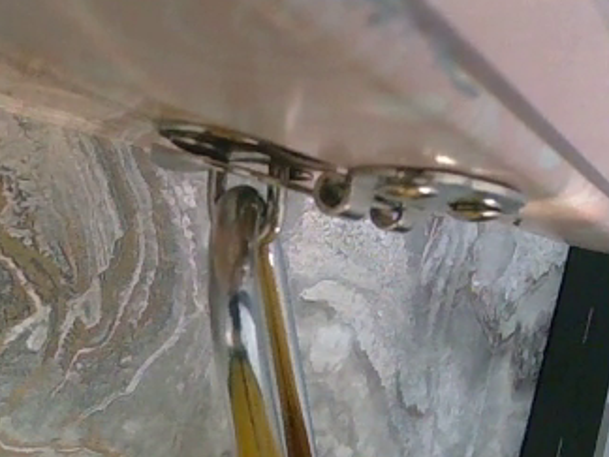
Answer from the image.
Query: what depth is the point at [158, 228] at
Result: roughly 14.6 cm
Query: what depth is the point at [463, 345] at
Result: roughly 33.3 cm
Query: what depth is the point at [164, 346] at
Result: roughly 15.3 cm
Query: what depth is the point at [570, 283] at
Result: roughly 46.6 cm
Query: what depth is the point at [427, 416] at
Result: roughly 30.7 cm
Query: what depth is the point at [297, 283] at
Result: roughly 19.7 cm
